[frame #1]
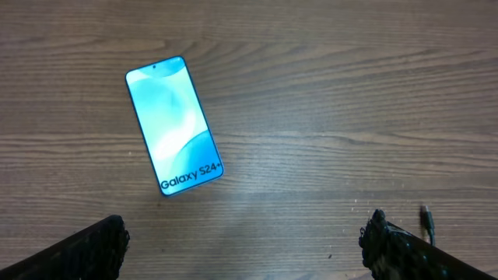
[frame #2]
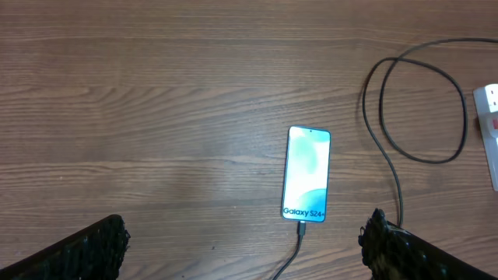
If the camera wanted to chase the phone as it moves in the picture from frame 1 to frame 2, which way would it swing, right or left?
right
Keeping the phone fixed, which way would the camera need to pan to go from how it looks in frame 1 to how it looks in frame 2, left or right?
left
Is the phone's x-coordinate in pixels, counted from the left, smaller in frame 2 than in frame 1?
no
